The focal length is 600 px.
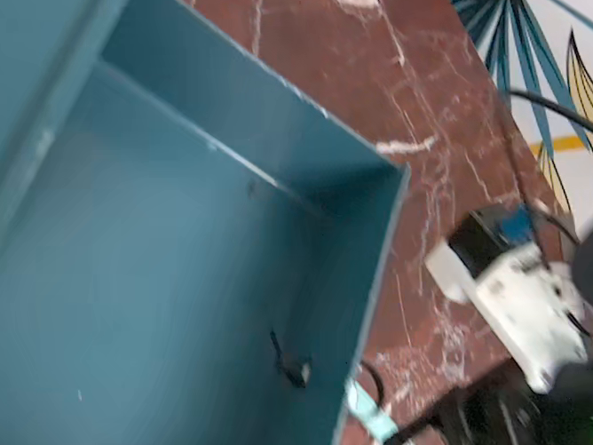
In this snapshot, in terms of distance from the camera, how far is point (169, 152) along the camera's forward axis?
27.6 cm

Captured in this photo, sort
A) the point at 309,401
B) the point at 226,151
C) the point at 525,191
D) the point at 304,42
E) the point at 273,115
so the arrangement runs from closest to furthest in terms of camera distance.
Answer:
the point at 309,401, the point at 273,115, the point at 226,151, the point at 304,42, the point at 525,191

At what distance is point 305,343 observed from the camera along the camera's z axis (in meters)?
0.259

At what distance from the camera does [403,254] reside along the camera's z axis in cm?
53.4

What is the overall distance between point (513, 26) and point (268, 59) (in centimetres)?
32.0

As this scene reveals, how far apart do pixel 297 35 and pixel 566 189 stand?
1.226 ft

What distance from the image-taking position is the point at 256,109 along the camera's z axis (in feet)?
0.865

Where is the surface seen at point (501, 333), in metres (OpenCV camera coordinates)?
(0.106, 0.055, 0.308)

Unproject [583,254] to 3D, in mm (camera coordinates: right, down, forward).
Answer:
(118, 13, 245)

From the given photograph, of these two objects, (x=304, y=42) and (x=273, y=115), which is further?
(x=304, y=42)

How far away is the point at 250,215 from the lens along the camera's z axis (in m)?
0.290

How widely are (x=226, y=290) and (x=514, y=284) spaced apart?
154 mm

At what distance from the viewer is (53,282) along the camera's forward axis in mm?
233

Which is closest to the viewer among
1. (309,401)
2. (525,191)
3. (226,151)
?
(309,401)

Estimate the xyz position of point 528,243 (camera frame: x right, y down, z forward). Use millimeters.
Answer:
(126, 12, 326)

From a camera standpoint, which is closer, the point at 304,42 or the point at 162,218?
the point at 162,218

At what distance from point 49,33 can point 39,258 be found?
0.277 feet

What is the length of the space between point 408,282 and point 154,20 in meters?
0.351

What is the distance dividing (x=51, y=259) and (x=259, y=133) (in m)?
0.104

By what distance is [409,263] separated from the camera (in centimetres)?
53.6

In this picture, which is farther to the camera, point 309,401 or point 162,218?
point 162,218

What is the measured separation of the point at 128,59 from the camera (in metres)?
0.261

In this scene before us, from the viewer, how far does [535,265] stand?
32.0 cm
